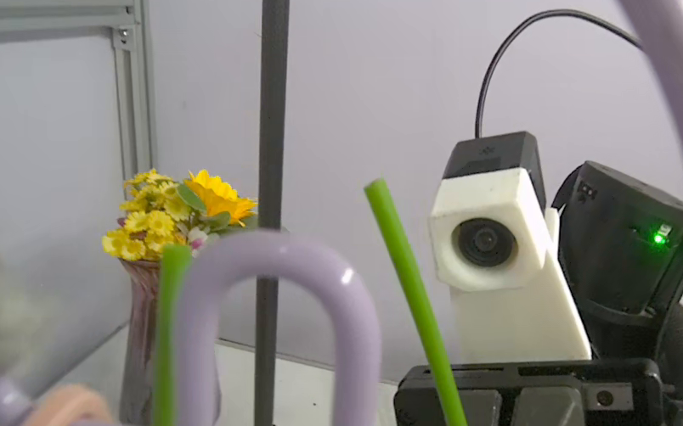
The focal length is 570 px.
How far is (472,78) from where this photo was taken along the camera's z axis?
68.5 centimetres

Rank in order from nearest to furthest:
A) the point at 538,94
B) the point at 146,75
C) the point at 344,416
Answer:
the point at 344,416 < the point at 538,94 < the point at 146,75

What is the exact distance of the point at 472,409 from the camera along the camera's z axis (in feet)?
0.62

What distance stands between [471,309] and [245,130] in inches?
24.67

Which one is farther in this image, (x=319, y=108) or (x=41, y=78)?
(x=319, y=108)

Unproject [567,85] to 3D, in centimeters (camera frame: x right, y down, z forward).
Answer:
(26.7, -13.9, 65.3)

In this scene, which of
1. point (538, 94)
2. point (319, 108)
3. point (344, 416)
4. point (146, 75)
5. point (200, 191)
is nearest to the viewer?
point (344, 416)

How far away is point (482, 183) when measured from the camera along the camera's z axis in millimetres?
182

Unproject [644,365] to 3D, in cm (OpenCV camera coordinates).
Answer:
(11.2, 5.2, 19.0)

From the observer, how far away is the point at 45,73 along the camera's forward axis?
0.69 meters

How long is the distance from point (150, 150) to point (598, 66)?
0.58 meters

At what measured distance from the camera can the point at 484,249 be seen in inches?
7.27

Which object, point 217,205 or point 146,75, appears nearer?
point 217,205

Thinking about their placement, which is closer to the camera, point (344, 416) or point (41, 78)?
point (344, 416)

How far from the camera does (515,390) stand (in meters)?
0.19

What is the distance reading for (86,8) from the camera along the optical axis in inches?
28.01

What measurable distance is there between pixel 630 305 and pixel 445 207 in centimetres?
13.7

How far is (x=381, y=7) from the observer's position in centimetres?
69.8

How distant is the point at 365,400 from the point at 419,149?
0.67m

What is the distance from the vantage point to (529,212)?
6.89 inches

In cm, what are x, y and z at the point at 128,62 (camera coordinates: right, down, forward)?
(-25.0, -16.7, 79.2)

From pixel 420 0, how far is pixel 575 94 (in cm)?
20.6

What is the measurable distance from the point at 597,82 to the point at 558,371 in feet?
1.73
